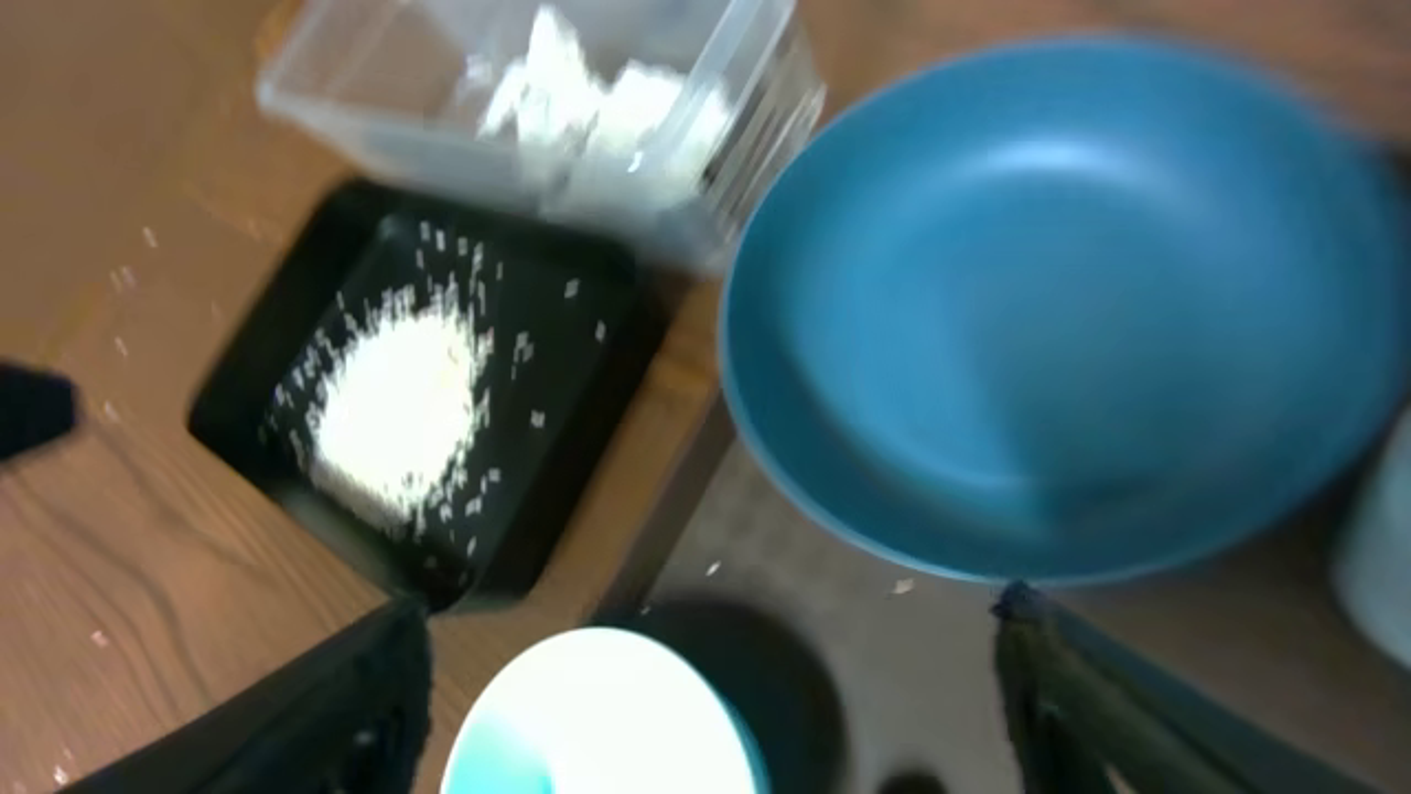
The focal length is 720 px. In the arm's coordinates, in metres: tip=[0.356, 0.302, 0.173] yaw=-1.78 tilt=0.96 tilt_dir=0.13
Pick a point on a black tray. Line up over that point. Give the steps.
Black tray: at (408, 563)
Where the gripper would land: (924, 708)
Offset right in the image ≈ -0.239 m
Offset up in the image ≈ 0.067 m
Image right, in the arm's axes = (cos(yaw), sin(yaw)) = (cos(-1.78), sin(-1.78)) = (-0.208, -0.978)
Image up, in the arm's axes = (-sin(yaw), cos(yaw)) = (0.978, -0.208)
Move = offset right * image right + offset up * image up = -0.239 * (-0.208, -0.978) + 0.067 * (0.978, -0.208) = (0.115, 0.220) m
New position = tip + move = (0.356, 0.302) + (0.115, 0.220) = (0.471, 0.522) m
Length of the move = sqrt(0.115^2 + 0.220^2) = 0.248 m
Lined up to begin with (within 0.02 m)? 0.248 >= 0.02, so no
